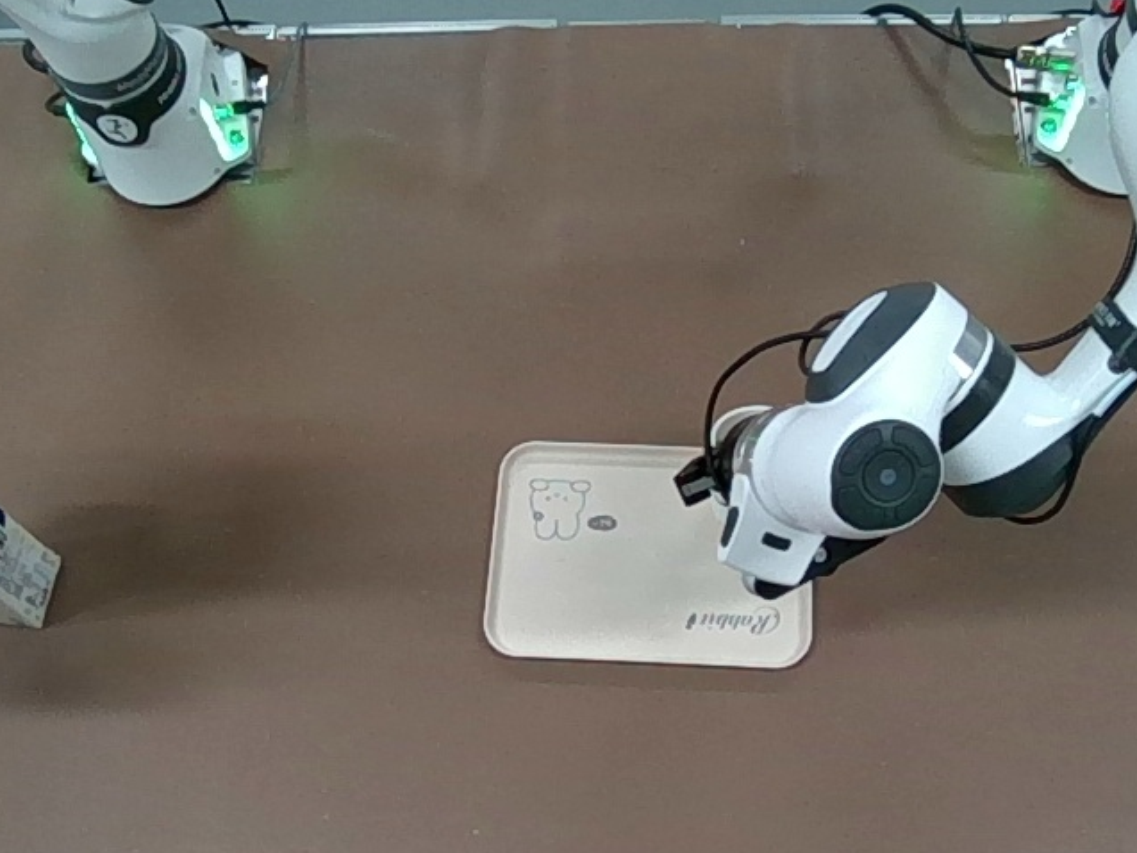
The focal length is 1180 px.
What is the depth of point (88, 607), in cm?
112.7
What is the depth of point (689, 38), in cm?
133.8
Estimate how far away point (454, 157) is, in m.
1.29
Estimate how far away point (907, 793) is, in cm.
105.3
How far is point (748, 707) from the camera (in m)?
1.08
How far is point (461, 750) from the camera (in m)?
1.07
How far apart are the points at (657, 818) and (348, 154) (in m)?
0.79
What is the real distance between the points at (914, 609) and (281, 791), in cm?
60.3
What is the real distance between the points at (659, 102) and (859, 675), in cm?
67.6
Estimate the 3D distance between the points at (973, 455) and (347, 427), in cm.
66.9
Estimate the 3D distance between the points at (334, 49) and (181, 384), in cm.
44.7
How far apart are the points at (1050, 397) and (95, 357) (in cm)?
95.3
